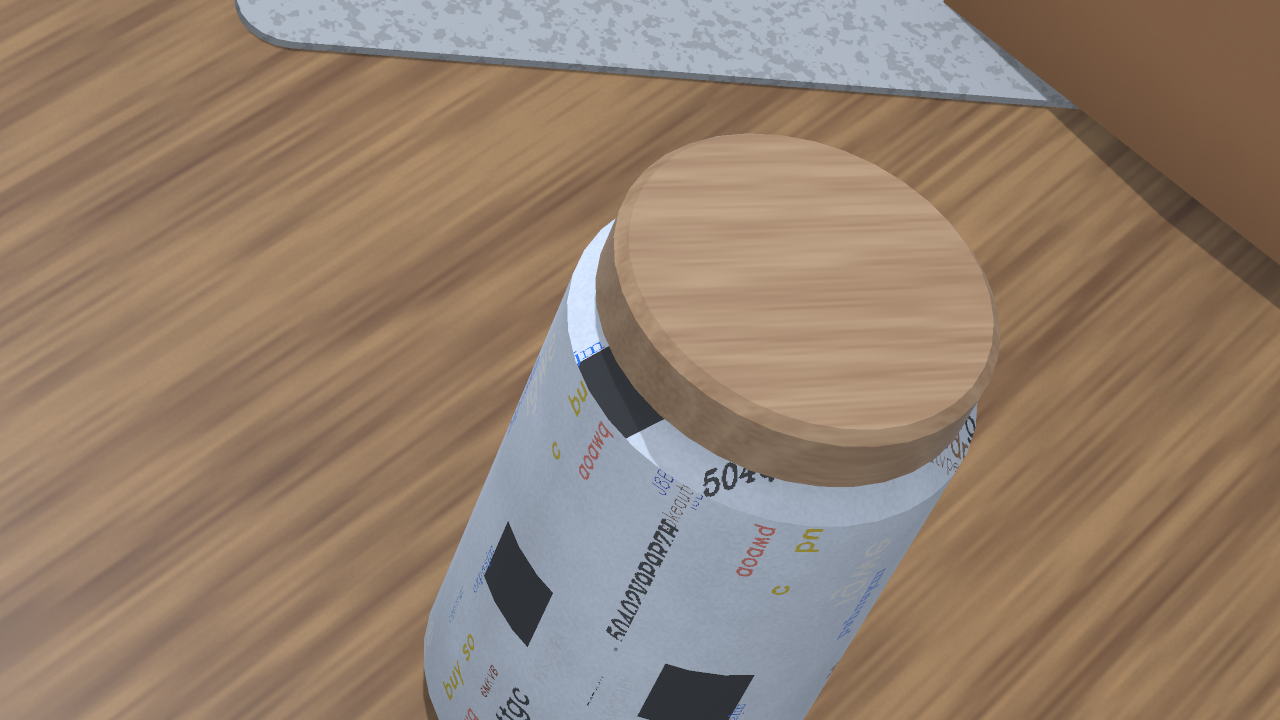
> I'm trying to figure out if pixel x=391, y=550 or pixel x=783, y=420 is closer to the camera. Which?
Looks like pixel x=783, y=420.
> please estimate depth for the jar near x=718, y=445
Roughly 482mm from the viewpoint.
> How far off is pixel x=609, y=194 from whoever took this picture?
Depth: 683mm.
> How far does the camera sit from pixel x=780, y=243?
Approximately 500mm.
